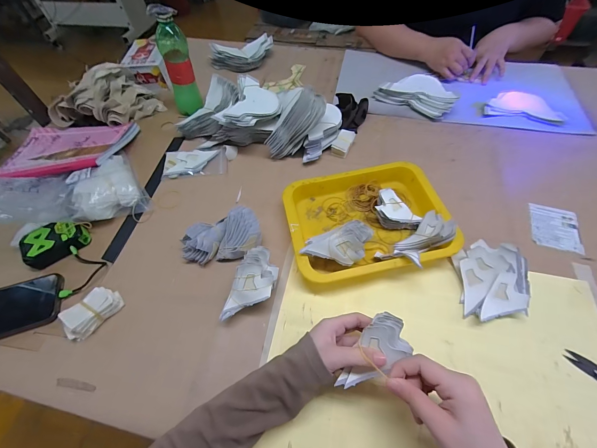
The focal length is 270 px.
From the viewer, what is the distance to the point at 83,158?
1.691ft

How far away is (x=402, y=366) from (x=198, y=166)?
0.49 metres

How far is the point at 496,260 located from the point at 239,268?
1.187ft

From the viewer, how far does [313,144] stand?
0.55m

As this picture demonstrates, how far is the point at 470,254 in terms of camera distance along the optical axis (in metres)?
0.41

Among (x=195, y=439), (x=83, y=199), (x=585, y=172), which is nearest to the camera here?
(x=195, y=439)

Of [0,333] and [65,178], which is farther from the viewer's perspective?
[65,178]

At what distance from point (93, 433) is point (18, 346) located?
777mm

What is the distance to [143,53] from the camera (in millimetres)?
701

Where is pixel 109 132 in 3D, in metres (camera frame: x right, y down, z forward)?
(-0.409, -0.198, 0.593)

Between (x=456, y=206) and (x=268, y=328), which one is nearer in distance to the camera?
(x=268, y=328)

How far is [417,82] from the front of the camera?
63.7 centimetres

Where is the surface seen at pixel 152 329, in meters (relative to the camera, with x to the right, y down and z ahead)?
(-0.216, 0.156, 0.406)

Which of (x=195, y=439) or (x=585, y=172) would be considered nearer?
(x=195, y=439)

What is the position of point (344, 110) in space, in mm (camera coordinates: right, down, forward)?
(99, -246, 595)

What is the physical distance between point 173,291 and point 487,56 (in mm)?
885

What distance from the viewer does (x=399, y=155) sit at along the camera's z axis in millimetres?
551

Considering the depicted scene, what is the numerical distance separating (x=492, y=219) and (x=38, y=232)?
2.527ft

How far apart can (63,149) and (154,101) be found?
220 millimetres

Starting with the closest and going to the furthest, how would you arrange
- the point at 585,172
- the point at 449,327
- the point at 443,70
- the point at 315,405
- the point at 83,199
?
the point at 315,405 < the point at 449,327 < the point at 83,199 < the point at 585,172 < the point at 443,70

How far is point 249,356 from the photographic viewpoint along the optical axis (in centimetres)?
37.2

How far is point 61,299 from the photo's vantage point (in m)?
0.41

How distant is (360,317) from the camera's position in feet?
1.14
